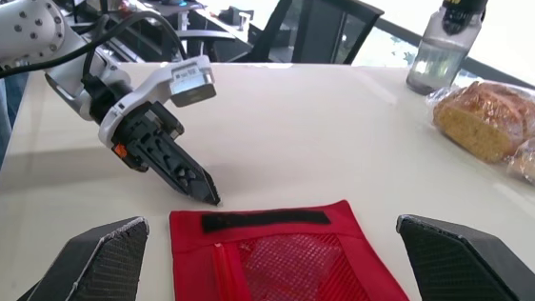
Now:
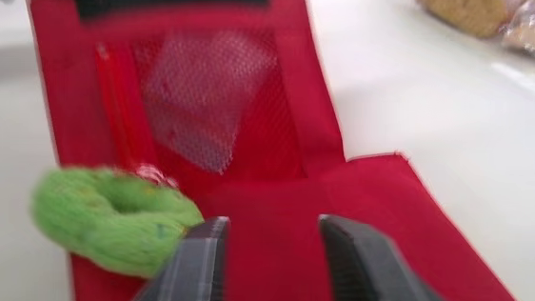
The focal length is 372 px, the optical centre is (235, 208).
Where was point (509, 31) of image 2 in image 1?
[513, 162]
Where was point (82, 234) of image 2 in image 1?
moved
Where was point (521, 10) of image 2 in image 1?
[522, 146]
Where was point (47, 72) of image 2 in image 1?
moved
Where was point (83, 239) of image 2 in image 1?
moved
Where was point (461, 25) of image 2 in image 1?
[472, 149]
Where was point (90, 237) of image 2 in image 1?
moved
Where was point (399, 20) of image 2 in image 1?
[419, 139]
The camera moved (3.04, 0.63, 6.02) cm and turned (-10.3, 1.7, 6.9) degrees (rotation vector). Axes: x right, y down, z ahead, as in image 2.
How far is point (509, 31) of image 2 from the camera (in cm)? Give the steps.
In image 1: (513, 162)
Lens distortion: small
Without the rotation = (513, 162) rotated by (10.3, -1.7, -6.9) degrees = (497, 60)
Parallax in y = 60 - 31 = 29 px
Pixels from centre = 60 - 208 = -148 px
Depth = (focal length * move down - pixels from centre * move ahead) / parallax = (372 * 0.63 - (-148) * 6.02) / 29 = (234.36 - (-890.96)) / 29 = 1125.32 / 29 = 38.8 cm
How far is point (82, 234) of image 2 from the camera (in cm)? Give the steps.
In image 1: it moved, so can't triangulate
Estimated depth ≈ 15.6 cm
